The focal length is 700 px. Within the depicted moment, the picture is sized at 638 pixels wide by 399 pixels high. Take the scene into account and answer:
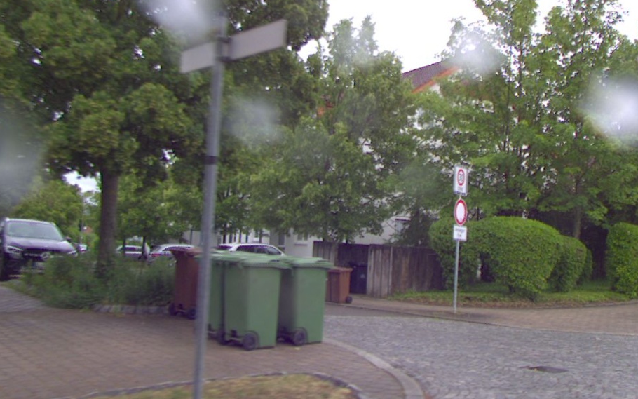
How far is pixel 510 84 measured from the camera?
72.9ft

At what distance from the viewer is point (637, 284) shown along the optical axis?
767 inches

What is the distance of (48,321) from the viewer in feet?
31.1

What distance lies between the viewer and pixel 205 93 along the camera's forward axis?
11.2 m

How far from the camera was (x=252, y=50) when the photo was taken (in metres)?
4.27

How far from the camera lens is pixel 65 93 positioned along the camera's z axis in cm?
1047

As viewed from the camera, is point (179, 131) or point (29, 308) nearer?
point (179, 131)

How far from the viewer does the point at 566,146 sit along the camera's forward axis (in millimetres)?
19375

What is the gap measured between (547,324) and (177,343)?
8414 millimetres

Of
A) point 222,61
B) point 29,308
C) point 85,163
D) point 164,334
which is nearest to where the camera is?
point 222,61

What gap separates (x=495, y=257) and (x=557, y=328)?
19.8 ft

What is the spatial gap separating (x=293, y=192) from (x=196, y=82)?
13.7 meters

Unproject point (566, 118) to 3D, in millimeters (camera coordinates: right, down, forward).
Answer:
(8094, -2527, 22489)

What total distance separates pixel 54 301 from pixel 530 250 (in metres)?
12.2

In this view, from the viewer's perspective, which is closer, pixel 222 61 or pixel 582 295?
pixel 222 61

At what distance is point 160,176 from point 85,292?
265 centimetres

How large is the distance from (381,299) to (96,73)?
1145 cm

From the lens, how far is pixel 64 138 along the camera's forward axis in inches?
365

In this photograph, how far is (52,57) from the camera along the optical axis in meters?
9.59

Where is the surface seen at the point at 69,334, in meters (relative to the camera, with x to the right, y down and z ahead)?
(-3.00, 1.56, 8.46)

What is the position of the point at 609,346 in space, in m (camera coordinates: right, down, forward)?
(4.14, 2.01, 9.67)

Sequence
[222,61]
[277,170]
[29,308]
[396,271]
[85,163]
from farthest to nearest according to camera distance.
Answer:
[277,170]
[396,271]
[29,308]
[85,163]
[222,61]

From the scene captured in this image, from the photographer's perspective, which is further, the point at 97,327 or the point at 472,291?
the point at 472,291
